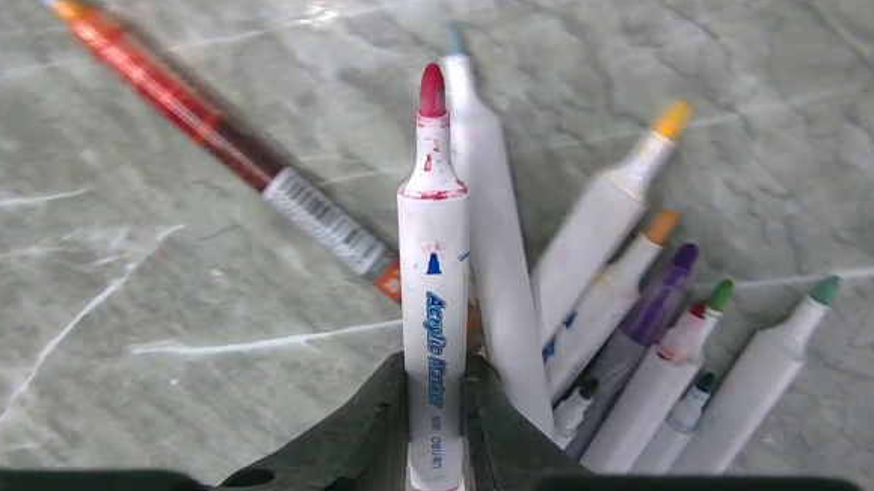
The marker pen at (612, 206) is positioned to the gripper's right.
